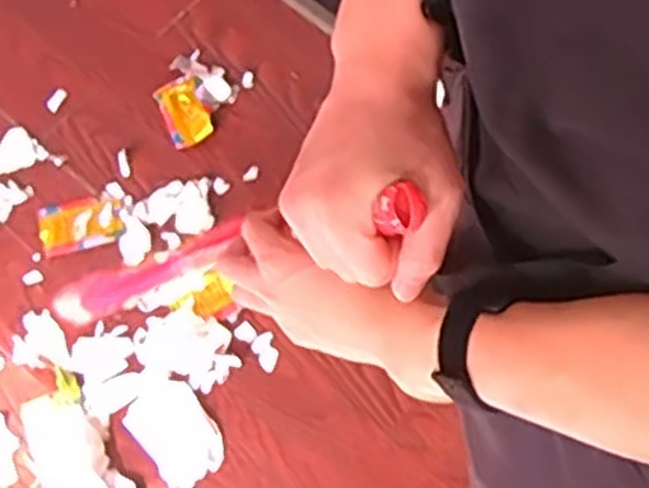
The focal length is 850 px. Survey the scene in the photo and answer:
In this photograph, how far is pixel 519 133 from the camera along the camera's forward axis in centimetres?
35.1

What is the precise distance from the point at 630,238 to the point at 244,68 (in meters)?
1.308

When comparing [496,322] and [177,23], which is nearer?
[496,322]

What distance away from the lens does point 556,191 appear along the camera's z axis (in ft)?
1.176

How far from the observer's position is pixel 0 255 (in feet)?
4.738

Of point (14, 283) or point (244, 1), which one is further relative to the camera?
point (244, 1)

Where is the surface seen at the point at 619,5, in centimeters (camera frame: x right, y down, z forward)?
(10.3, -8.3, 29.5)

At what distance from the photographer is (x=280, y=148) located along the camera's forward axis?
150.9 centimetres

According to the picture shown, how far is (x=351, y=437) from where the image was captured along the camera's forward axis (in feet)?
4.364

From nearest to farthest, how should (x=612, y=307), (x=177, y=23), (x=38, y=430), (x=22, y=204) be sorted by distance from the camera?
(x=612, y=307) → (x=38, y=430) → (x=22, y=204) → (x=177, y=23)

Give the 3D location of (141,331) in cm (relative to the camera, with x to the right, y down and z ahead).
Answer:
(-29.8, 14.4, 138.4)

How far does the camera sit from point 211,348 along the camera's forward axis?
1365mm

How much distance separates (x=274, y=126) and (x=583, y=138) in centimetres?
122.5

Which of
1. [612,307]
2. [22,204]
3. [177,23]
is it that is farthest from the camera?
[177,23]

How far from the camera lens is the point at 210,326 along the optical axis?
137.7 centimetres

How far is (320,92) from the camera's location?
5.121 ft

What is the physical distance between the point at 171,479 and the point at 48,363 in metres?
0.284

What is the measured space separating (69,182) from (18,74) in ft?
0.810

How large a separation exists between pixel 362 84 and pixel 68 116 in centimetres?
126.1

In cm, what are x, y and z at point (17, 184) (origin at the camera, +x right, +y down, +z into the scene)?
(-53.8, -10.4, 150.3)

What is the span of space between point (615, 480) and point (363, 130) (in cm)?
26.1

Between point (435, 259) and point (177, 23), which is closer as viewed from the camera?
point (435, 259)

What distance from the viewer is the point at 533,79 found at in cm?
33.3
